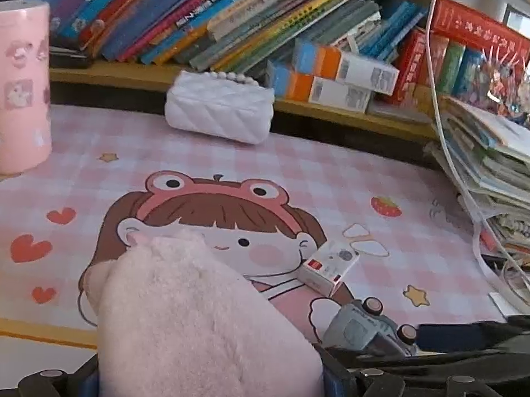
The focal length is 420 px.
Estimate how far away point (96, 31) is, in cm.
52.2
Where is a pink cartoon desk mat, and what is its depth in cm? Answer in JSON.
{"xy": [269, 168], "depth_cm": 45.1}
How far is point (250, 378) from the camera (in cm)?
10.9
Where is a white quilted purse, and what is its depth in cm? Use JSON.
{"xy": [218, 112], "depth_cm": 44.9}
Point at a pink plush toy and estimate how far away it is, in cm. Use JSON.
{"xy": [196, 348], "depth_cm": 11.2}
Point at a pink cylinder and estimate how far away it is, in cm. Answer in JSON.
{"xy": [8, 90], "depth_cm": 31.5}
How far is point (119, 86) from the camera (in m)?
0.52
